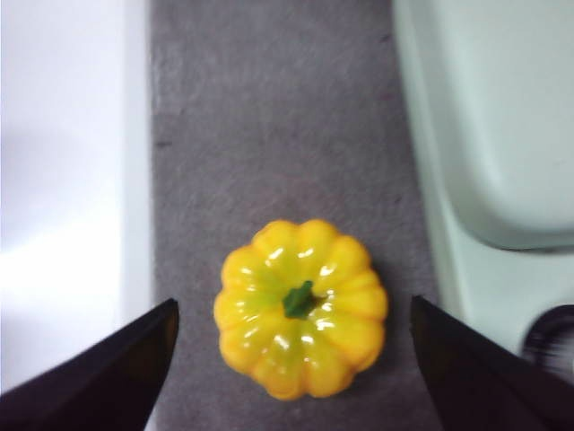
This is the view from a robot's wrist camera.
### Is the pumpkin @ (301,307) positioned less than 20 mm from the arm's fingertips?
No.

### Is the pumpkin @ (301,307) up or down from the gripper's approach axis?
Down.

